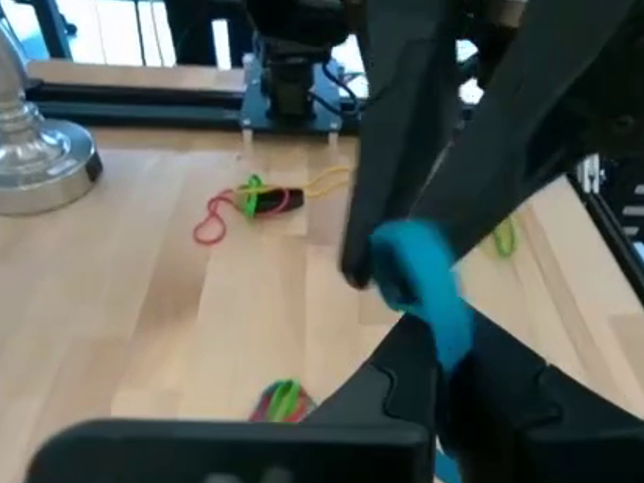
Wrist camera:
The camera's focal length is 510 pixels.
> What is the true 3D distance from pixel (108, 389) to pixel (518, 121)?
Estimated: 39 cm.
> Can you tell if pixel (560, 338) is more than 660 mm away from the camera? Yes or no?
no
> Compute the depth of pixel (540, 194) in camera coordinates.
It's about 59 cm away.
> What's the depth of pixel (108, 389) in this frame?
Around 40 cm.
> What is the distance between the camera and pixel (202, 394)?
It's 40 cm away.
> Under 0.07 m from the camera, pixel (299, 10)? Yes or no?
no
